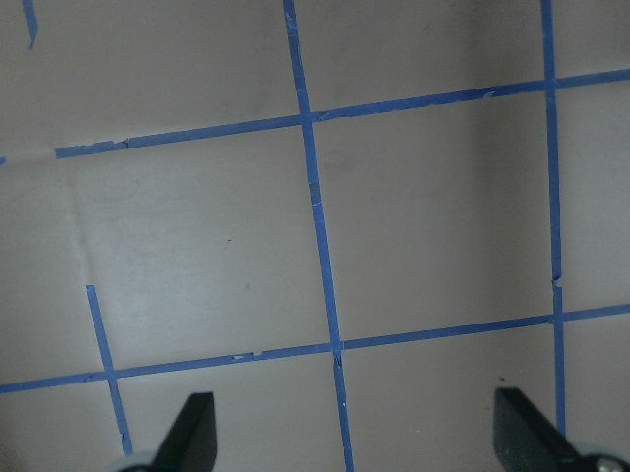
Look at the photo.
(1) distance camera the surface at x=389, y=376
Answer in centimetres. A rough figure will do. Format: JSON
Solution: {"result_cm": 50}
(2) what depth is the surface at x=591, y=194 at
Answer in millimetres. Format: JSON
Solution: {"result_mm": 460}
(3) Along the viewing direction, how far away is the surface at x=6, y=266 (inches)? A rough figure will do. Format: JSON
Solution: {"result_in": 19}
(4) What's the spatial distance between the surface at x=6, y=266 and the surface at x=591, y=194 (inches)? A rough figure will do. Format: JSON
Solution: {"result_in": 24}
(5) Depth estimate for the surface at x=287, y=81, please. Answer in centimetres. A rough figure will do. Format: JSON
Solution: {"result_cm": 44}
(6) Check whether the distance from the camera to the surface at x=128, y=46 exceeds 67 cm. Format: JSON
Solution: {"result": false}
